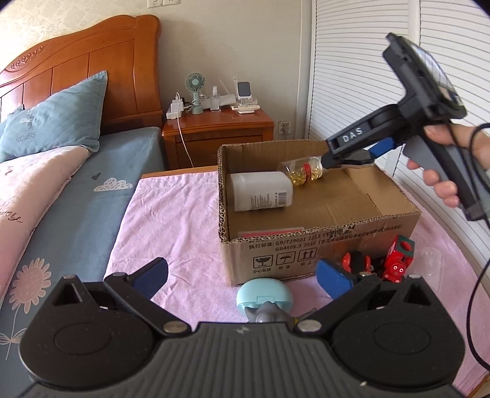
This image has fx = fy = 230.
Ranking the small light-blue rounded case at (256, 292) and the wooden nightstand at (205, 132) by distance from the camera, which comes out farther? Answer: The wooden nightstand, it's more distant.
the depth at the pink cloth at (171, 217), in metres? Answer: I'd say 0.352 metres.
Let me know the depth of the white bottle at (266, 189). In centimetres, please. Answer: I'd say 31.1 centimetres.
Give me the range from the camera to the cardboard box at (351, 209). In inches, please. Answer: The cardboard box at (351, 209) sits about 13.0 inches away.
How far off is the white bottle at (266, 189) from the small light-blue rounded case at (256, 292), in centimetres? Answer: About 14.2 centimetres, straight-line.
